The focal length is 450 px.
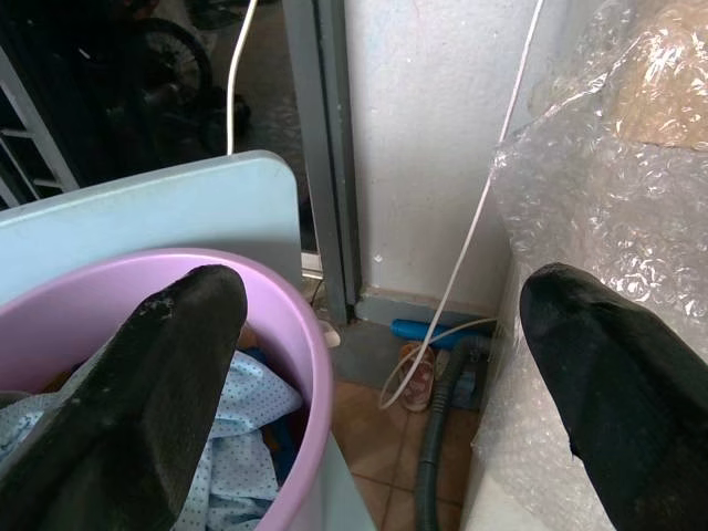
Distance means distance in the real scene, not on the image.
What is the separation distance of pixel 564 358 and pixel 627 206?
0.426 feet

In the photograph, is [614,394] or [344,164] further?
[344,164]

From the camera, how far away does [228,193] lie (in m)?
0.48

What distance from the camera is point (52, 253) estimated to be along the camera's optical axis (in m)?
0.44

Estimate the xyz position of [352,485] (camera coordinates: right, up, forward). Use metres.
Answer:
(-0.007, -0.269, 0.546)

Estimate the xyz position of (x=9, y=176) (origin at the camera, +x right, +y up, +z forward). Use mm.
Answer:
(-888, 224, 1139)

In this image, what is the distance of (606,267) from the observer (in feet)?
0.66

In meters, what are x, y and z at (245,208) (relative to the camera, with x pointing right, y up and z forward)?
(-0.124, 0.061, 0.492)

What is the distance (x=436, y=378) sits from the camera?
0.98 metres

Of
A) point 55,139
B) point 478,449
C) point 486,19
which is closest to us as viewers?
point 478,449

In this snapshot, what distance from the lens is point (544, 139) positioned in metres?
0.20

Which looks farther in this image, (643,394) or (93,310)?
(93,310)

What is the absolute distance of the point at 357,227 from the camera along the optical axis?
0.98 meters

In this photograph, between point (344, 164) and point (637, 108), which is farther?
point (344, 164)

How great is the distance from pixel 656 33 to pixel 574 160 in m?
0.05

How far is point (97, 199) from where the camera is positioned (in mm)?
436

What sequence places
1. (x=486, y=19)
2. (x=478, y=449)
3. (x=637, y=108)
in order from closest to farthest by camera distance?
(x=637, y=108) → (x=478, y=449) → (x=486, y=19)

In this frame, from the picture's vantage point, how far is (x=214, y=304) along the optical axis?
8.8cm

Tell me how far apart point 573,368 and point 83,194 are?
482 millimetres

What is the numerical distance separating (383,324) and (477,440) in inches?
28.48

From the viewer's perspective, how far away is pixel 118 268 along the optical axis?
1.463 ft

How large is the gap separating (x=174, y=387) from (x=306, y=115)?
30.74 inches

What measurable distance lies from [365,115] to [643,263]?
0.69 m
